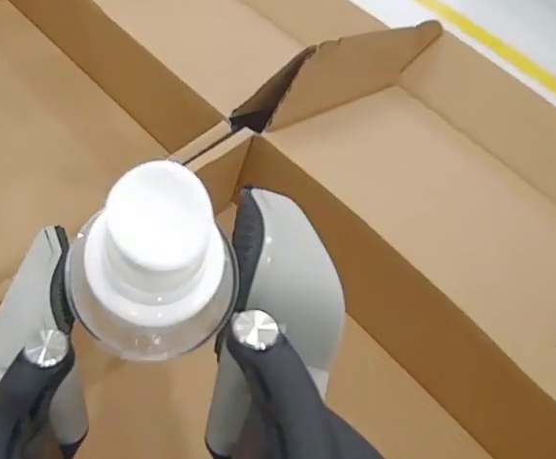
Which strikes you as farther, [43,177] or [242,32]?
[242,32]

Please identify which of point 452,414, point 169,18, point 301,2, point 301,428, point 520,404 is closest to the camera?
point 301,428

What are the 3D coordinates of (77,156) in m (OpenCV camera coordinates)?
(-0.144, -0.052, 0.310)

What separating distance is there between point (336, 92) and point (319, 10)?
17.4cm

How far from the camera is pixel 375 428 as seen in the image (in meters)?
0.28

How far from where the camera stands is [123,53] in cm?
30.6

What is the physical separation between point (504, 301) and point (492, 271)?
2.1cm

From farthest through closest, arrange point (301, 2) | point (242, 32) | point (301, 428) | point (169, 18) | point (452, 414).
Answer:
point (301, 2) → point (242, 32) → point (169, 18) → point (452, 414) → point (301, 428)

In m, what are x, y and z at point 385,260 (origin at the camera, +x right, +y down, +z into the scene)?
(0.055, 0.017, 0.266)

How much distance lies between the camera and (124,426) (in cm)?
23.7

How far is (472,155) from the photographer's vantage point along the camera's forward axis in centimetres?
39.3

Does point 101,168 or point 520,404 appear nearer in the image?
point 520,404

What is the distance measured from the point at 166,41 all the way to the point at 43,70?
117 mm

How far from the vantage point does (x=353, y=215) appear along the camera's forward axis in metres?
0.26

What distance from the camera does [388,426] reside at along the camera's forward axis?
0.28m

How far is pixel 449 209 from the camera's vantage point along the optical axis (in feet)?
1.03

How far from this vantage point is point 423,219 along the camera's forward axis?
0.29 m

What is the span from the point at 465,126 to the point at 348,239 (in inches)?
7.86

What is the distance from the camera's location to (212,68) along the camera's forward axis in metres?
0.31

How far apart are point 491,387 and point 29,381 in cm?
24.9

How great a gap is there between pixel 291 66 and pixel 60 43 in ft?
0.69

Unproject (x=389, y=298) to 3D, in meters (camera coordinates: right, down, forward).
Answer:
(0.060, 0.039, 0.278)

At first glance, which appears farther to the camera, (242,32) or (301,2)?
(301,2)
